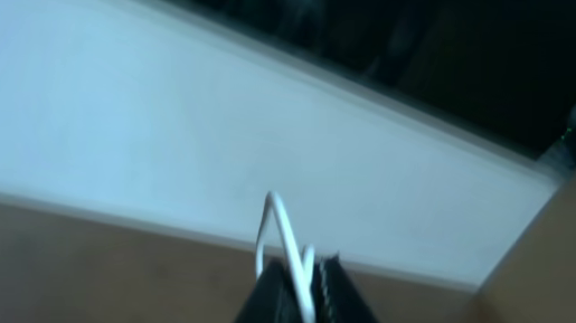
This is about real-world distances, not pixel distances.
Going straight from pixel x=426, y=15 to pixel x=405, y=181 covers fourteen inches.
Of pixel x=405, y=181 and pixel x=9, y=81, the one in front from the camera's view is pixel x=9, y=81.
In camera coordinates, pixel x=219, y=140 has a depth of twenty-five inches.
From the viewpoint of this photo, pixel x=111, y=141 is twenty-four inches away.
